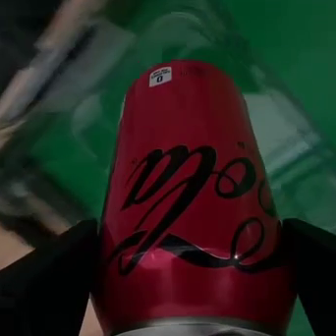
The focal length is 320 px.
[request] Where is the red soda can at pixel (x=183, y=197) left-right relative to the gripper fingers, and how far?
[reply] 0.003m left
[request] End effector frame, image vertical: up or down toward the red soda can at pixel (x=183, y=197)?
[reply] up
